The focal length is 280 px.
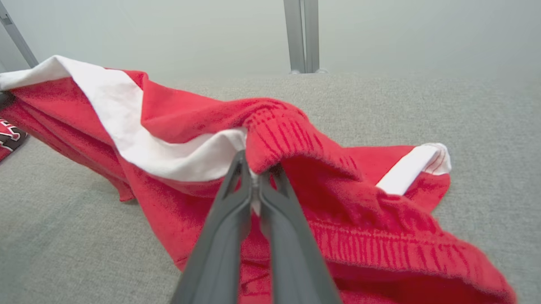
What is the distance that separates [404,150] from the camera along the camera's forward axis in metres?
0.241

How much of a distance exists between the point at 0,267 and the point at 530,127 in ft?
1.616

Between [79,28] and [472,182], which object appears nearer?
[472,182]

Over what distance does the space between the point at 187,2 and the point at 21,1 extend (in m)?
0.620

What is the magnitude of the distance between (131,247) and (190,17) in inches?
25.60

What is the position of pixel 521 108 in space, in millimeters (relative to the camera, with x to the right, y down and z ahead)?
(250, -44, 288)

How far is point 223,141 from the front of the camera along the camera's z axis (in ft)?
0.392

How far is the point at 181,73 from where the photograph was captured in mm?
815

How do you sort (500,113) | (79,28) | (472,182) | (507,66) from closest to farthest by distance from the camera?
(472,182)
(500,113)
(507,66)
(79,28)

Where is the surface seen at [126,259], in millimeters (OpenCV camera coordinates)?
(-112, 85, 212)

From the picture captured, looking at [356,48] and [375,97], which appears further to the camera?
[356,48]

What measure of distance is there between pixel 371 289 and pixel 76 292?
20.7 centimetres

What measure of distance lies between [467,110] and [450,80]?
7.5 centimetres

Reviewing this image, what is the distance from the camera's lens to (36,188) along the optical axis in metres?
0.288

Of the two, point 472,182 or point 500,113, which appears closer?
point 472,182

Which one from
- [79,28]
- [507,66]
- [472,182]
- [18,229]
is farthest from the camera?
[79,28]

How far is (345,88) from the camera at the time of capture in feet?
1.198

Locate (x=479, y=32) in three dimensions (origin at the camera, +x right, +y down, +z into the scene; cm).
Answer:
(42.1, -24.2, 57.2)

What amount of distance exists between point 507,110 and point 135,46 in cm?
86.9

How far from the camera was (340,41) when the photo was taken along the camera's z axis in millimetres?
651

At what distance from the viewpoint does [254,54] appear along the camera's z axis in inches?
28.41

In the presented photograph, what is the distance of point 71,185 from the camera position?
284mm

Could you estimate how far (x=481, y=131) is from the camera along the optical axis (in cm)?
26.6
